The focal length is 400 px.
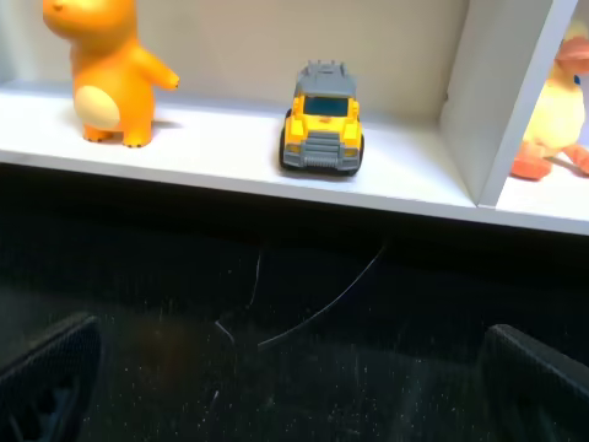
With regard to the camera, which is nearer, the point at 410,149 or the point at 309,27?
the point at 410,149

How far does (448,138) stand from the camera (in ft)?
1.275

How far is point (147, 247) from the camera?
1.211 ft

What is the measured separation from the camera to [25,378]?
6.9cm

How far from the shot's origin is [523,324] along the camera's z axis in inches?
12.60

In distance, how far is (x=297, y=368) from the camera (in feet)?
0.884

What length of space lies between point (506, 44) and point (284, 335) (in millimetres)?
258

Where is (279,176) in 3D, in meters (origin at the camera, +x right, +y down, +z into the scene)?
(-0.012, -0.035, 0.310)

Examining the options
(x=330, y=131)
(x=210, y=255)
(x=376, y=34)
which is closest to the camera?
(x=330, y=131)

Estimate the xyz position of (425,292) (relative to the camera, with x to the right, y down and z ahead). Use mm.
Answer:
(110, 61, 343)

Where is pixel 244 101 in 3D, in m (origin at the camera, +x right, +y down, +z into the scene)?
(-0.059, -0.140, 0.465)

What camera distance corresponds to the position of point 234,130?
15.24 inches

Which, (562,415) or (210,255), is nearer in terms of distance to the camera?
(562,415)

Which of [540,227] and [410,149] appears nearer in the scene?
[540,227]

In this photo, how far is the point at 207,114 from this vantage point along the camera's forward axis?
0.421m

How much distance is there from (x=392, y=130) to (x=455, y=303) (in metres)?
0.181

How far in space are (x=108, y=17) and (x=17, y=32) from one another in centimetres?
29.8

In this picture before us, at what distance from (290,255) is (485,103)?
20.2 cm

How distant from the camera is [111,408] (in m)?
0.234

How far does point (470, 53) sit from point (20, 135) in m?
0.414

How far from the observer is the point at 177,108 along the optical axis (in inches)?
16.99

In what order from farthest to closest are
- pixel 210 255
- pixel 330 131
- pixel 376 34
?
pixel 376 34, pixel 210 255, pixel 330 131

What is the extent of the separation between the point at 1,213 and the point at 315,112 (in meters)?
0.351
